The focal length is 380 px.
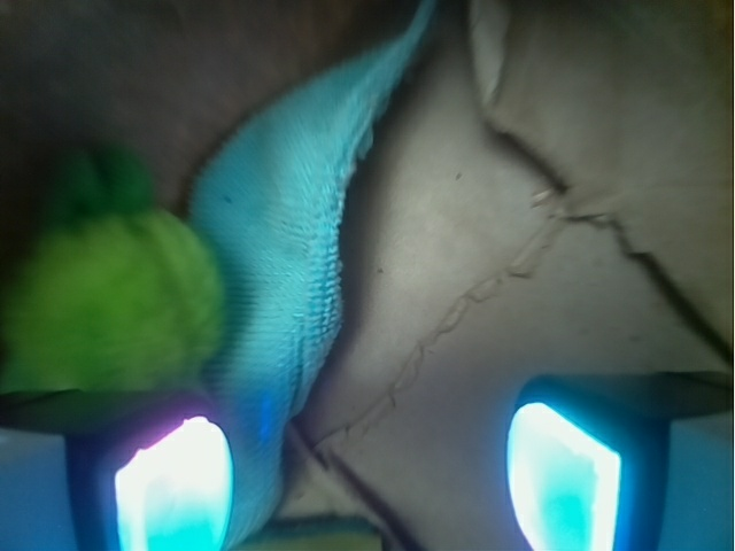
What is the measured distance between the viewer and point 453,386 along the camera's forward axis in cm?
10.4

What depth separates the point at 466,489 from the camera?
9.9 cm

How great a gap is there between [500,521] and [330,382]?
5.9 centimetres

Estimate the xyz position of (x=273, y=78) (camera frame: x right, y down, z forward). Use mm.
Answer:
(-21, -57, 104)

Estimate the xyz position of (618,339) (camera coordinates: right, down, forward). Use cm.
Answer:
(7.1, 1.5, 9.5)

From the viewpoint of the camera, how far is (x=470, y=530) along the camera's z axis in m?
0.10

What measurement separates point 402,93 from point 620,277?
0.08 metres

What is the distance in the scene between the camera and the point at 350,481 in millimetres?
106

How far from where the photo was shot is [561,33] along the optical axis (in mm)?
97

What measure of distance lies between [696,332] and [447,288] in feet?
0.21

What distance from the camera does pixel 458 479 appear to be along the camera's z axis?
0.10m

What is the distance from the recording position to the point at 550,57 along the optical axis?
9.7cm

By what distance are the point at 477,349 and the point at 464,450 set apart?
0.090 feet

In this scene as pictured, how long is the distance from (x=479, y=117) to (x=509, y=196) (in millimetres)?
25

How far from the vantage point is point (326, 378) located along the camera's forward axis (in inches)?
4.30

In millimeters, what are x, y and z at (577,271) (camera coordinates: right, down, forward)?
(61, -3, 99)

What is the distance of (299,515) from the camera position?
0.10 m

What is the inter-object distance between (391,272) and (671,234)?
7.5 centimetres
